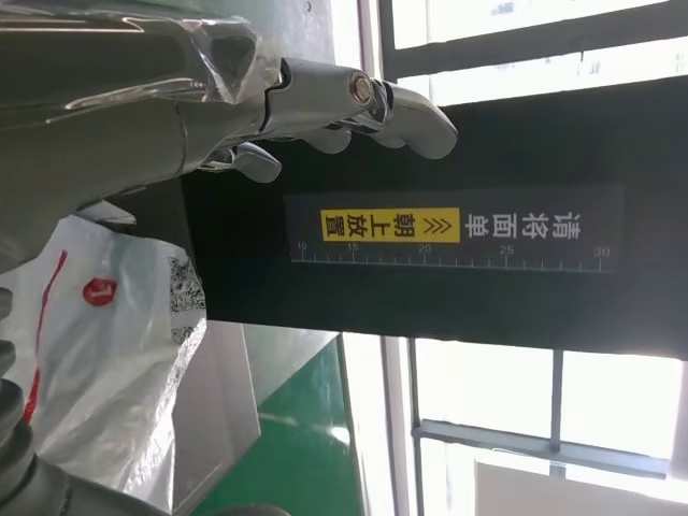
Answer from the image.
[request] So how far away from us is the spot at column 483, row 114 in this picture?
[reply] 21.8 cm
[request] Camera-to-spot at column 486, row 283 range?
[reply] 23.8 cm
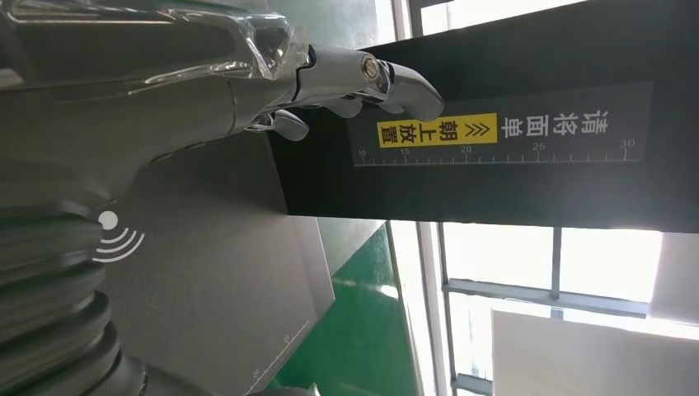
[request] So how far away from us is the spot at column 679, row 63 in this picture?
[reply] 16.5 cm
[request] Camera-to-spot at column 600, row 79 range?
[reply] 18.0 cm
